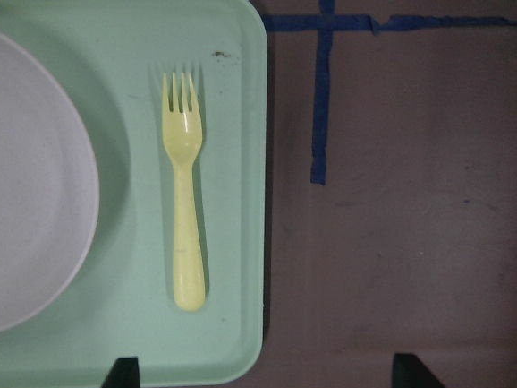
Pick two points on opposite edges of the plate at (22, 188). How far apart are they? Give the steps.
Actual size ~ 16.9 cm
Opposite edges: (21, 47), (21, 321)
Size in the image = 321 - 47 = 274 px
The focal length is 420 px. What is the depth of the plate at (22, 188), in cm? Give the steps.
Depth = focal length * actual size / size in the image = 420 * 16.9 / 274 = 25.9 cm
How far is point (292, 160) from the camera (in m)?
0.282
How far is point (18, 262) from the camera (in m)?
0.281
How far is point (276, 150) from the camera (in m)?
0.279
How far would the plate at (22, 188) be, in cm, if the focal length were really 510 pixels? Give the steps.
Depth = focal length * actual size / size in the image = 510 * 16.9 / 274 = 31.5 cm
